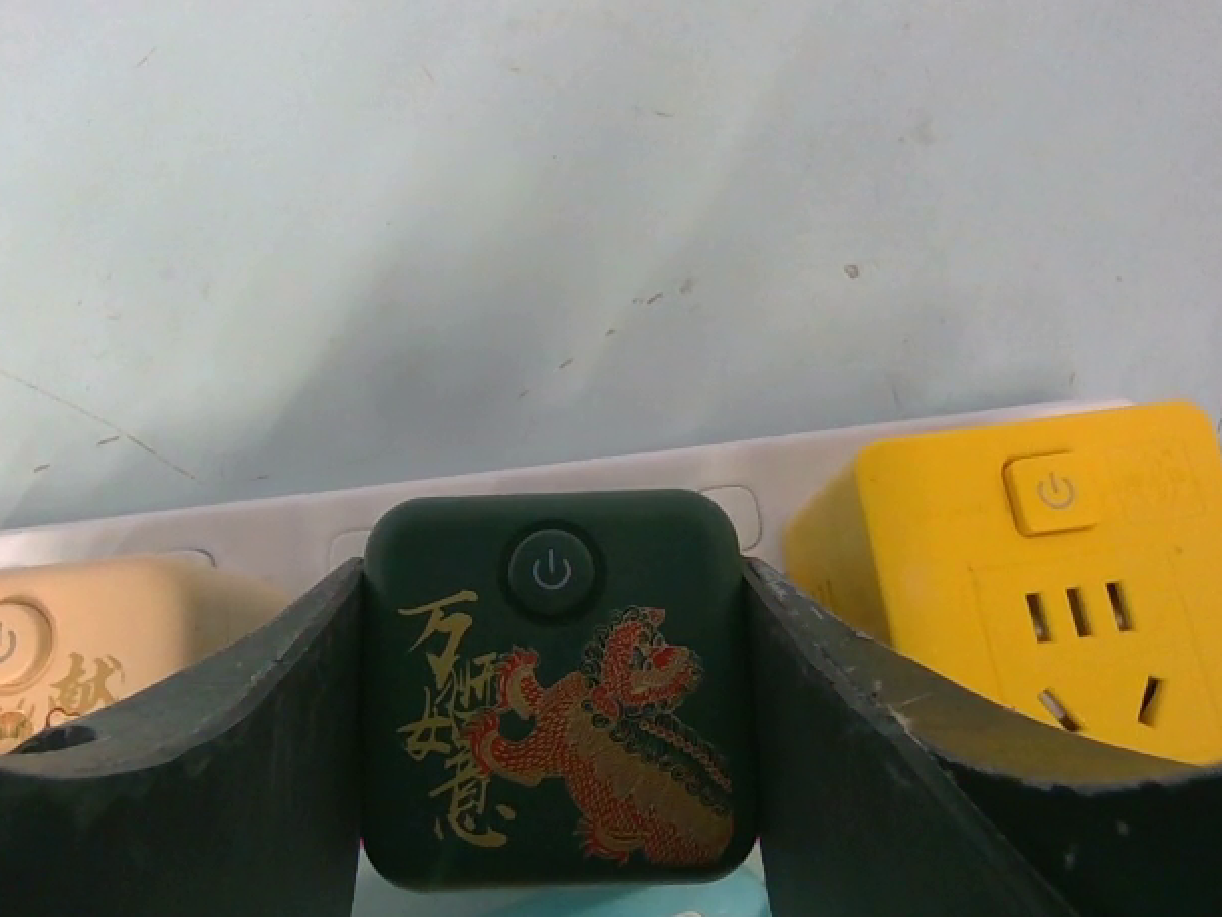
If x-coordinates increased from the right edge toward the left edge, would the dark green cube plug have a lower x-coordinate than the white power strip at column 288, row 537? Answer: yes
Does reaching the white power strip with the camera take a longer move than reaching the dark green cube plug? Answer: yes
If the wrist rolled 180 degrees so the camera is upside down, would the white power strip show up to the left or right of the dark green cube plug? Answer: right
